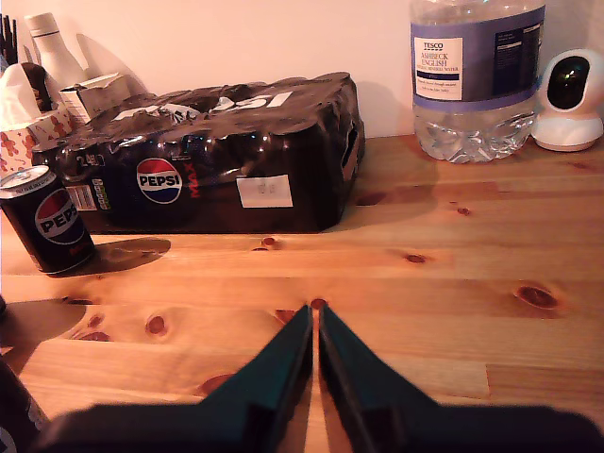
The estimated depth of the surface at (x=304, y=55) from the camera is 65.1cm.
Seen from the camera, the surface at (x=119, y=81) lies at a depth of 73.1cm.
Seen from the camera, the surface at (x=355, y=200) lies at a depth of 53.0cm.
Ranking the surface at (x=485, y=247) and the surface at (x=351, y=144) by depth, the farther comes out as the surface at (x=351, y=144).
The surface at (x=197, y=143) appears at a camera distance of 46.7cm.
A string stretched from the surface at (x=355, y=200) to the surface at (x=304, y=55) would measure 26.7cm.
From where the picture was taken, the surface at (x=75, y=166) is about 52.1cm away.
